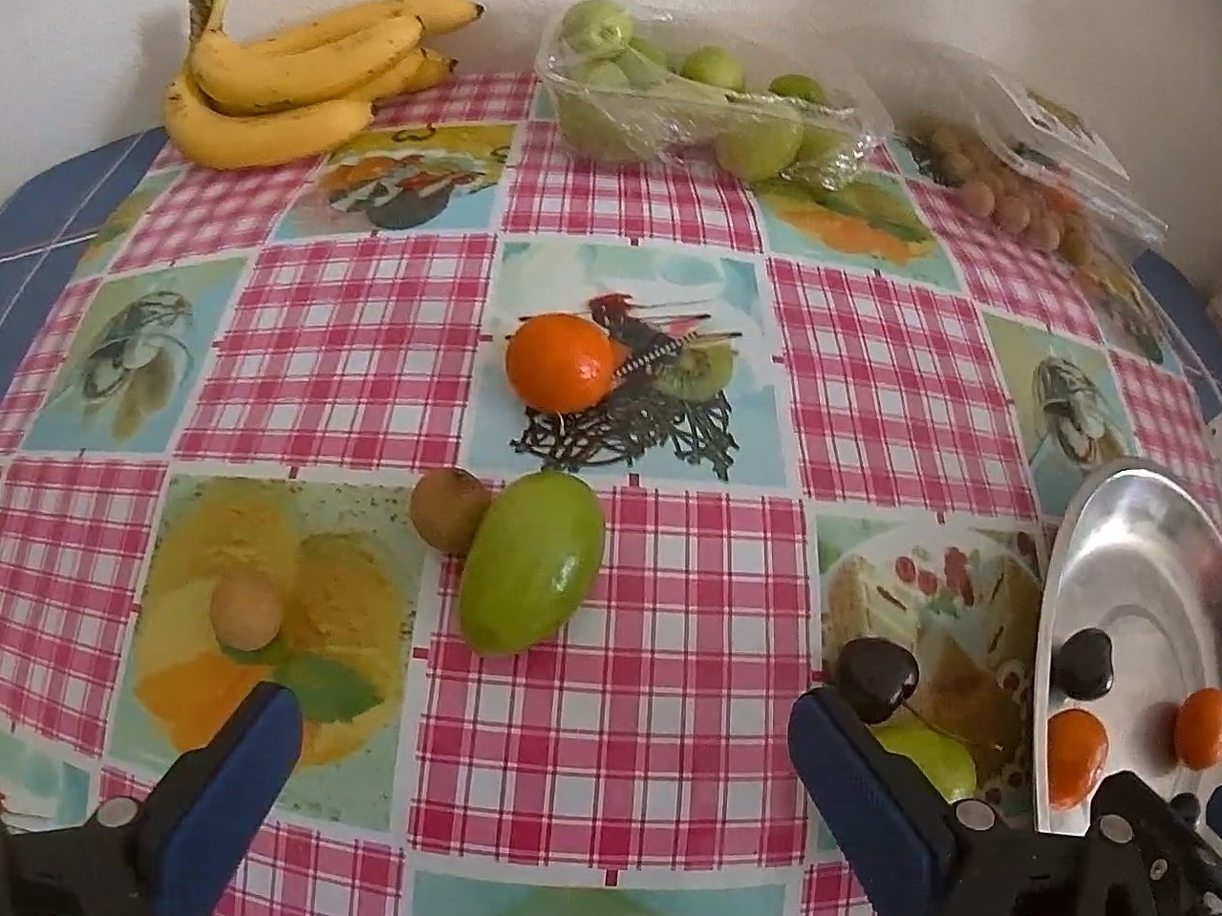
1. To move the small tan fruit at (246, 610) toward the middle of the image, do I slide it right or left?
Right.
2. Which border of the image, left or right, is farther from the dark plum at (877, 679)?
Left.
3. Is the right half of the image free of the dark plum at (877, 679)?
No.
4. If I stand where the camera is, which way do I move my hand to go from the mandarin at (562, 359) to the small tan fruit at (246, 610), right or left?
Left.
